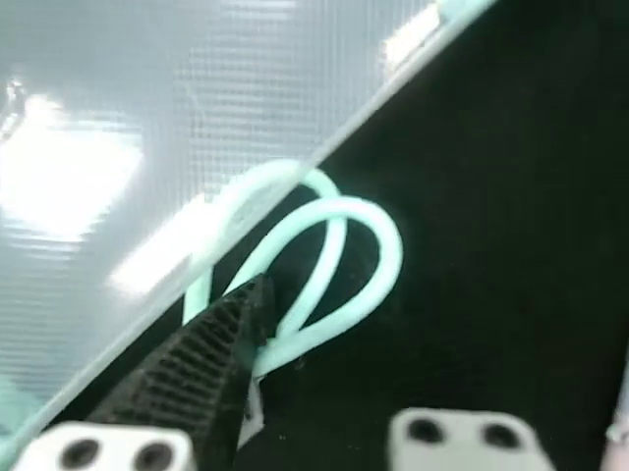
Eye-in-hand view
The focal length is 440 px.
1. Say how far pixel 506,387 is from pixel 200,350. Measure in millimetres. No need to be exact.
Best guess: 96 mm.
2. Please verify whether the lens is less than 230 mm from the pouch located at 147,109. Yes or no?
yes
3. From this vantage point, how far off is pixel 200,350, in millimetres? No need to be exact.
97 mm.
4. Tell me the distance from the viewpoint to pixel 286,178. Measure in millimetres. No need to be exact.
122 mm, roughly.
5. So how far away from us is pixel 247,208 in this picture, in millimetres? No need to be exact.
Close to 123 mm.
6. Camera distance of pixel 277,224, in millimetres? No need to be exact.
Estimated at 125 mm.
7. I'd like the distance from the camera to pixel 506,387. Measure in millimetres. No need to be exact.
139 mm.
